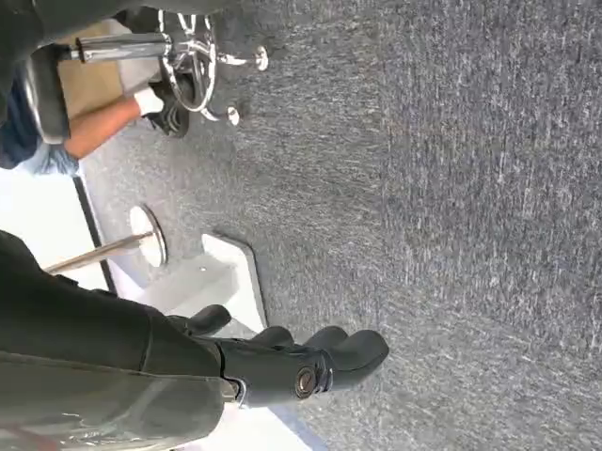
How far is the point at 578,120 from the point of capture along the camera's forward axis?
477 millimetres

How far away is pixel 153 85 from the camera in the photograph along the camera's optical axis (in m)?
1.149

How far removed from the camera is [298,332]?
107.6 centimetres

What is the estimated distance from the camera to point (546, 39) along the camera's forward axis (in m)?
0.469

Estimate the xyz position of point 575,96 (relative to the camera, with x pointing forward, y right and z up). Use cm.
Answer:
(47.0, 30.4, 14.4)

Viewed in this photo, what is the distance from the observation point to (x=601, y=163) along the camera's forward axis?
0.477 meters

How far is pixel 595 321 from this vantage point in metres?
0.545

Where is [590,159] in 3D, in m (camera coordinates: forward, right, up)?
(0.482, 0.329, 0.076)

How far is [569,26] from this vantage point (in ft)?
1.479

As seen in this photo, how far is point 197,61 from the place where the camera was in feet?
3.070

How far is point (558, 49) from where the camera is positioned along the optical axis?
465 mm

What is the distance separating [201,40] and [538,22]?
26.82 inches

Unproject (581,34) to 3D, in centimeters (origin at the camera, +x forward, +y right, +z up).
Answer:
(44.6, 29.5, 20.2)
